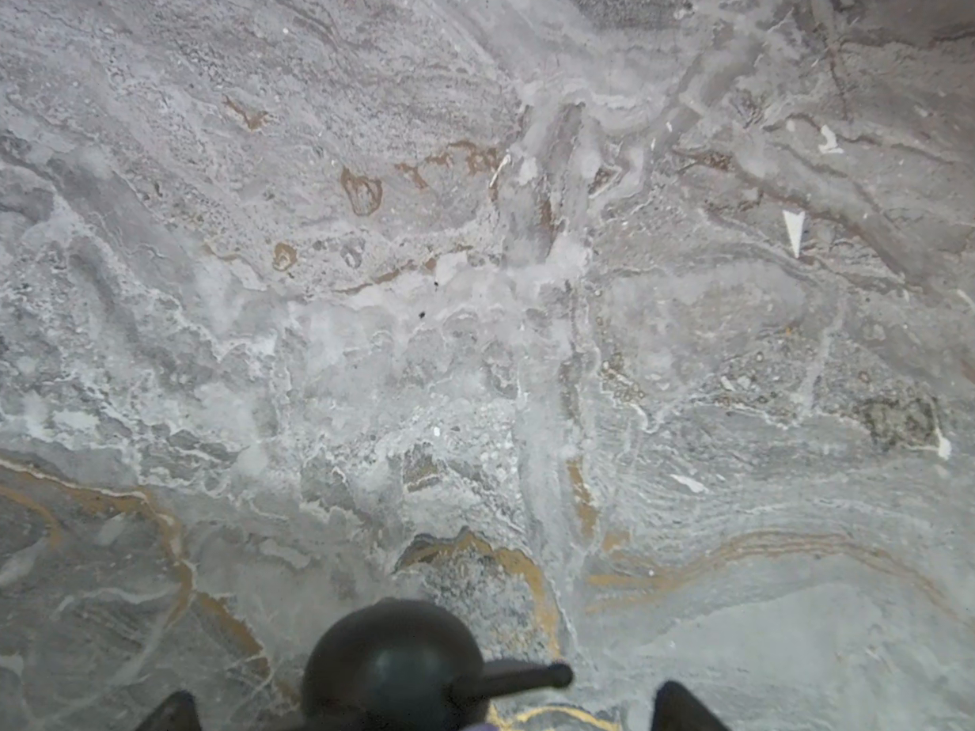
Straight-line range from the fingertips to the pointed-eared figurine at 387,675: 1.2 centimeters.
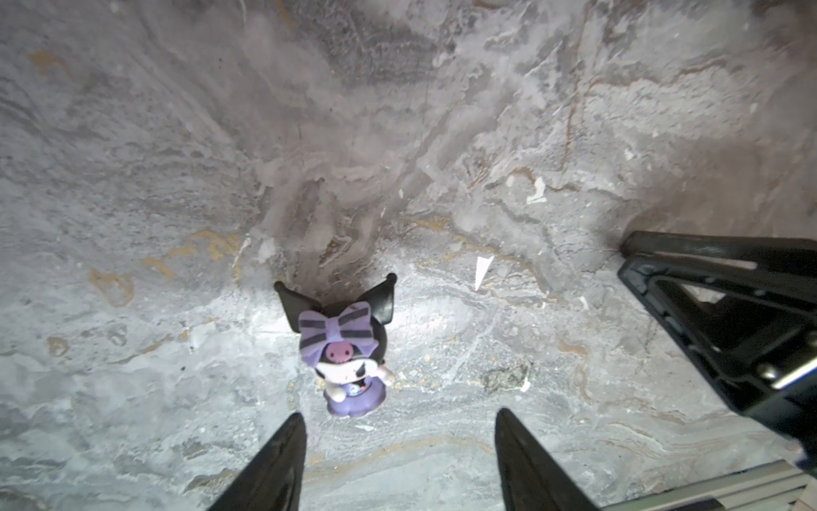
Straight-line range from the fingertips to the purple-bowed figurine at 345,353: 3.3 centimeters.
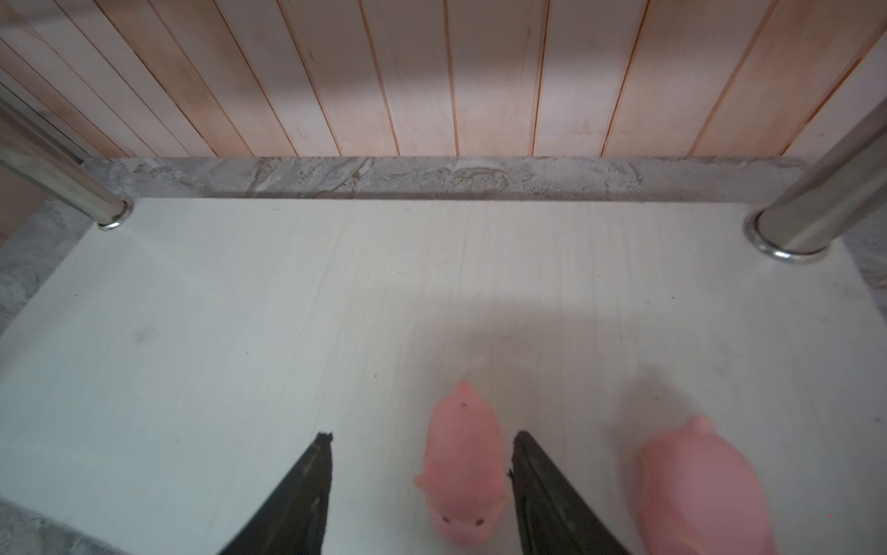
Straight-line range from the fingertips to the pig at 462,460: 2.4 centimeters.
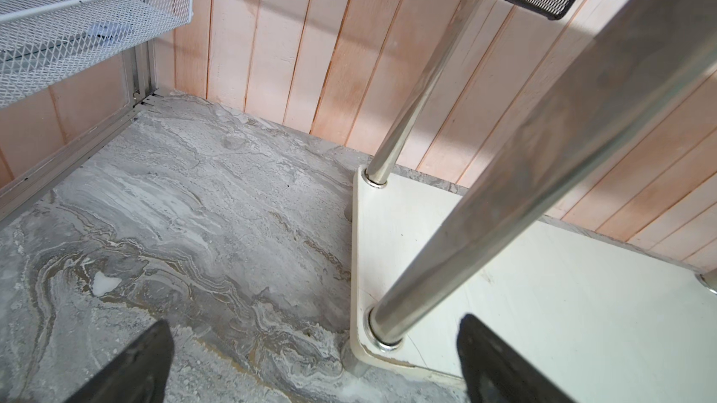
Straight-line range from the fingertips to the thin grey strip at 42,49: 25.9 centimeters.
